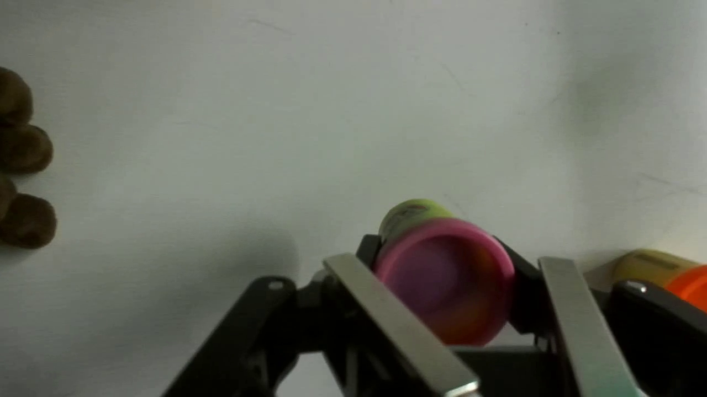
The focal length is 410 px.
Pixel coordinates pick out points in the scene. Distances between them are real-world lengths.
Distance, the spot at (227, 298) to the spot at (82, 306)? 9.8 cm
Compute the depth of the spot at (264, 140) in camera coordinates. 23.8 cm
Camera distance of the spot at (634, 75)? 21.6 cm
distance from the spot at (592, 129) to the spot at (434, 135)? 8.6 cm
